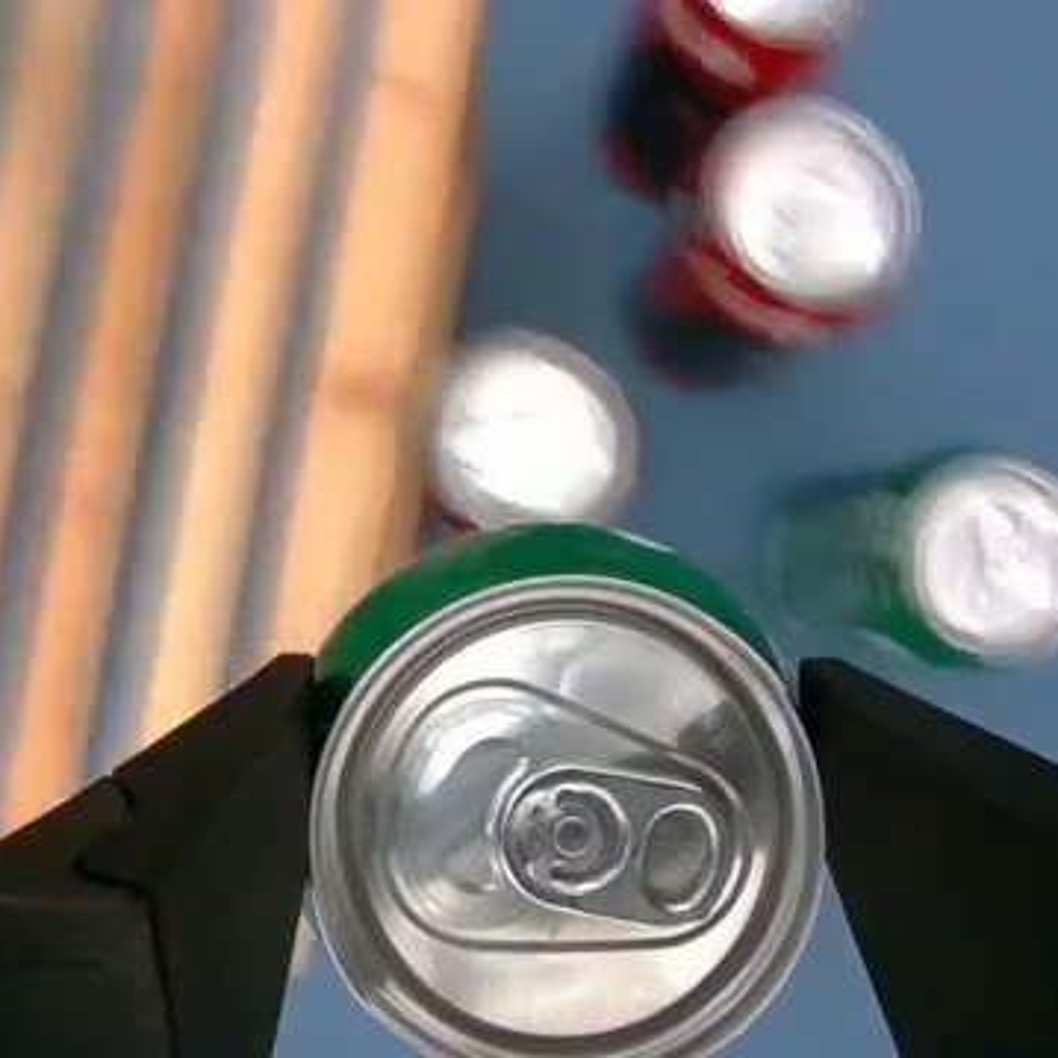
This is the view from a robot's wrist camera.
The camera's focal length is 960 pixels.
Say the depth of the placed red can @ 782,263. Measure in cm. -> 26.6 cm
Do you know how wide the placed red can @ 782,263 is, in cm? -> 6.2 cm
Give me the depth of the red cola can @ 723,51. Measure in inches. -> 10.8 in
